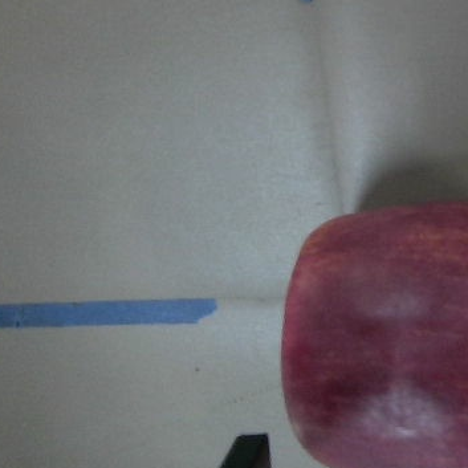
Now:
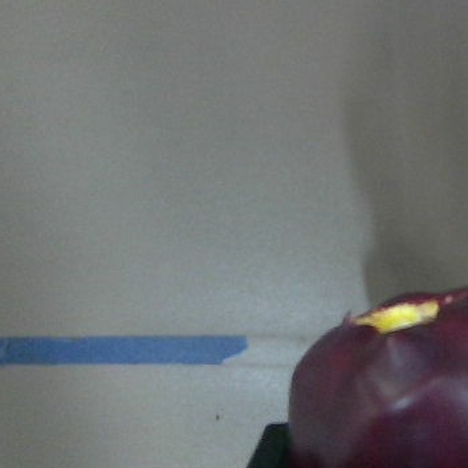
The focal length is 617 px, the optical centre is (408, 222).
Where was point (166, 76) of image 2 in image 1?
[134, 81]
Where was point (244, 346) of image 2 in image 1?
[214, 307]
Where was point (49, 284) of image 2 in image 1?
[53, 258]
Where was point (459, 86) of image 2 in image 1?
[372, 81]
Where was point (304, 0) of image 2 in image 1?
[239, 13]
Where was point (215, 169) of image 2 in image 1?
[179, 157]
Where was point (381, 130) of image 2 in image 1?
[311, 120]
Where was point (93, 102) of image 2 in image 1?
[78, 105]
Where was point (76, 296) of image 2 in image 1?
[75, 268]
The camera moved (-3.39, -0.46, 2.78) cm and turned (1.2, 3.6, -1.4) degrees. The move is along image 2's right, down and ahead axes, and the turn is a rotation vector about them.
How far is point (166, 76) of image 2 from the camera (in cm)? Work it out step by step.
Match in image 1: (134, 81)
Lens distortion: small
Corrected for the turn = (134, 81) rotated by (-1.2, -3.6, 1.4) degrees = (91, 83)
Disparity in x = 91 - 166 = -75 px
Pixels from centre = 91 - 408 = -317 px
Depth = (focal length * move right - pixels from centre * move ahead) / disparity = (617 * (-3.39) - (-317) * 2.78) / (-75) = (-2091.63 - (-881.26)) / (-75) = -1210.37 / (-75) = 16.1 cm
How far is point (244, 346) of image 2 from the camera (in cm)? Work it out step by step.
Match in image 1: (214, 307)
Lens distortion: small
Corrected for the turn = (214, 307) rotated by (-1.2, -3.6, 1.4) degrees = (168, 317)
Disparity in x = 168 - 244 = -76 px
Pixels from centre = 168 - 408 = -240 px
Depth = (focal length * move right - pixels from centre * move ahead) / disparity = (617 * (-3.39) - (-240) * 2.78) / (-76) = (-2091.63 - (-667.2)) / (-76) = -1424.43 / (-76) = 18.7 cm
